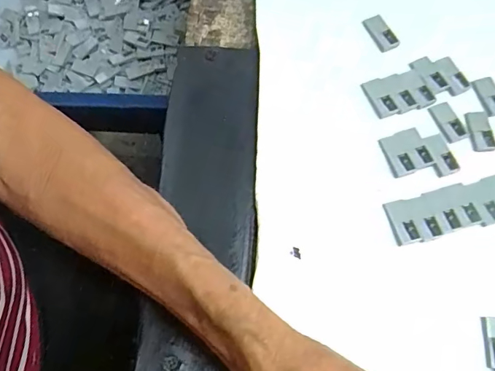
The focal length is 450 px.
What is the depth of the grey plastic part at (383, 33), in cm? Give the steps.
Endpoints: (369, 17), (391, 49)
Physical size ≈ 2.7 cm
Size in pixels = √((391 − 369)² + (49 − 17)²) = 39 px
Distance from the camera = focal length × physical size / size in pixels = 450 × 2.7 / 39 = 31.2 cm
